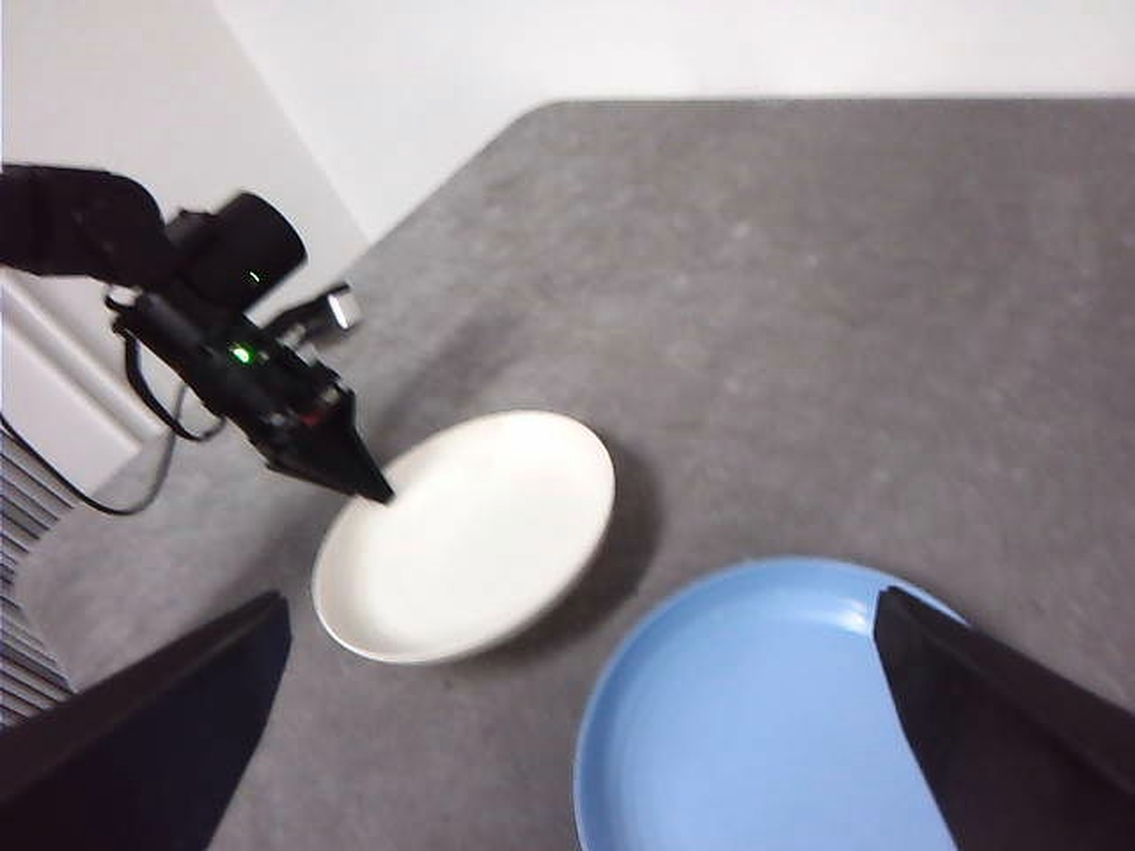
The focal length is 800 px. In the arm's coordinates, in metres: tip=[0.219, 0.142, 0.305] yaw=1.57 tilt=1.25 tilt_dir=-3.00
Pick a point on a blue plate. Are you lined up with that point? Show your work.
Blue plate: pixel (763, 711)
Where the gripper would land if lowered vertically: below the picture
Error right in the picture ≈ -0.016 m
Error up in the picture ≈ 0.127 m
Picture right, in the arm's axes = (cos(yaw), sin(yaw)) = (cos(1.57), sin(1.57)) = (0.001, 1.000)
Picture up, in the arm's axes = (-sin(yaw), cos(yaw)) = (-1.000, 0.001)
Move = error right × picture right + error up × picture up = -0.016 × (0.001, 1.000) + 0.127 × (-1.000, 0.001) = (-0.127, -0.016) m
Goal = tip + move = (0.219, 0.142) + (-0.127, -0.016) = (0.092, 0.126) m
Length of the move = √((-0.127)² + (-0.016)²) = 0.128 m
Lined up (within 0.02 m)? 0.128 ≥ 0.02, so no
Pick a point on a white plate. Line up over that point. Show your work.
White plate: pixel (470, 534)
Where the gripper would land if lowered vertically: below the picture
Error right in the picture ≈ -0.181 m
Error up in the picture ≈ 0.274 m
Picture right, in the arm's axes = (cos(yaw), sin(yaw)) = (cos(1.57), sin(1.57)) = (0.001, 1.000)
Picture up, in the arm's axes = (-sin(yaw), cos(yaw)) = (-1.000, 0.001)
Move = error right × picture right + error up × picture up = -0.181 × (0.001, 1.000) + 0.274 × (-1.000, 0.001) = (-0.274, -0.181) m
Goal = tip + move = (0.219, 0.142) + (-0.274, -0.181) = (-0.055, -0.039) m
Length of the move = √((-0.274)² + (-0.181)²) = 0.328 m
Lined up to begin with (within 0.02 m)? 0.328 ≥ 0.02, so no
